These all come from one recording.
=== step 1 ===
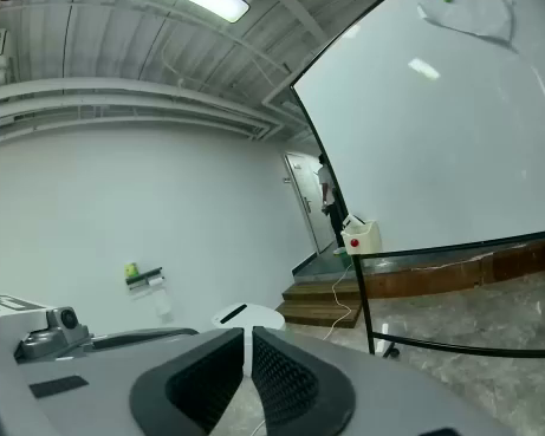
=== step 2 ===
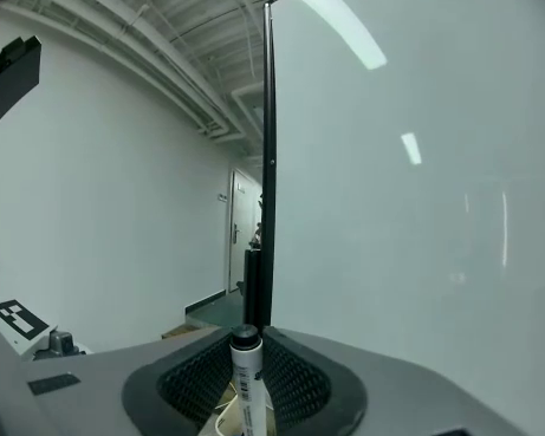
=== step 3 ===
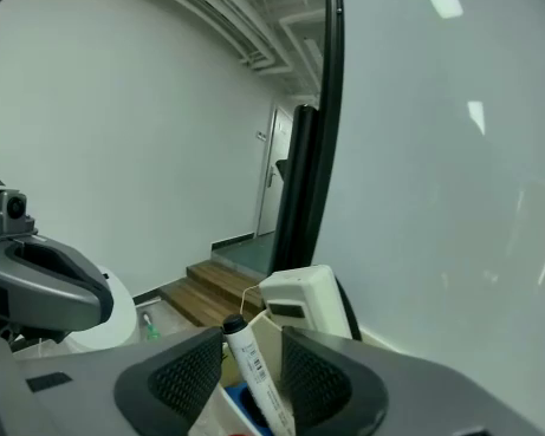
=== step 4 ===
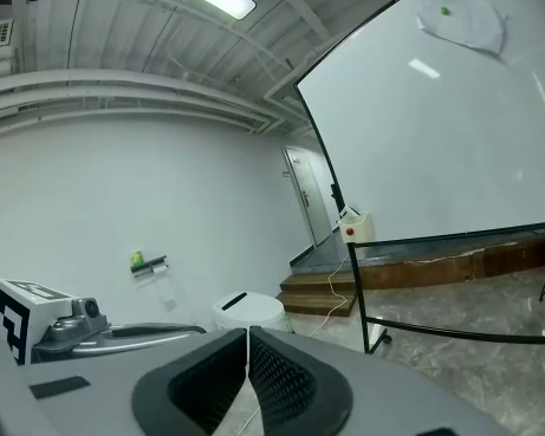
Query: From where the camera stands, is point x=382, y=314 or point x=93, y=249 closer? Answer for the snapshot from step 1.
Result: Point x=93, y=249
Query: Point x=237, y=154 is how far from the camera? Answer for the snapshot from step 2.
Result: 2.90 metres
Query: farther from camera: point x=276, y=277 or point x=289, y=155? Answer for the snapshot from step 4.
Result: Point x=289, y=155
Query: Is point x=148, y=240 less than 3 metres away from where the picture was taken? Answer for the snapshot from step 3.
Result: Yes
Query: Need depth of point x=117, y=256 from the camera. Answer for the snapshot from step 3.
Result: 0.98 metres
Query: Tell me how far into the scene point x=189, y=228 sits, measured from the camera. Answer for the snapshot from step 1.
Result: 1.53 metres
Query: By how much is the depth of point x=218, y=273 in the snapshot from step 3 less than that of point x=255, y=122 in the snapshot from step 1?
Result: 0.76 metres
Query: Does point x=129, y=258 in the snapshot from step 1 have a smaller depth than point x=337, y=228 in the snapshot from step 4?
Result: Yes
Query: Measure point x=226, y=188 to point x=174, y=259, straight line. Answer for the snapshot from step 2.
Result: 1.37 metres
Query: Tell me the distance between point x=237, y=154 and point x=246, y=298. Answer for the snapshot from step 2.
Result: 2.98 metres
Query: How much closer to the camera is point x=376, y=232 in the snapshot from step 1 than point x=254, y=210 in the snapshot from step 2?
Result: 2.87 metres
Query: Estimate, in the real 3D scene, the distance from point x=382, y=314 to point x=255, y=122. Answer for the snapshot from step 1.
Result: 2.72 metres
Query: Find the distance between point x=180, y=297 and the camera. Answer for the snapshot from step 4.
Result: 1.28 metres
